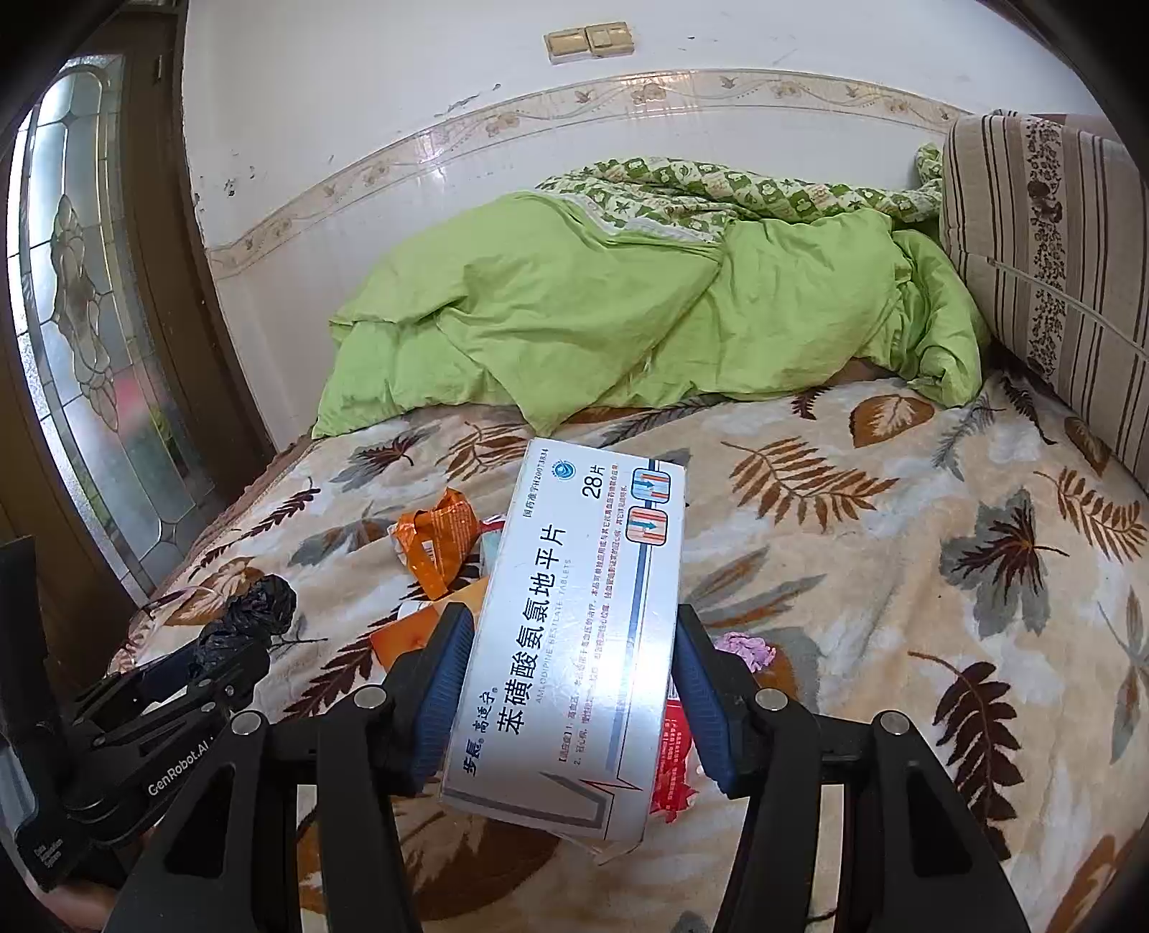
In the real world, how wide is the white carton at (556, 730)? 4.8 cm
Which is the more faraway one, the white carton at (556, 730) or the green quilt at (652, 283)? the green quilt
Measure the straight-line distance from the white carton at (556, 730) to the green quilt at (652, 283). 53.9 cm
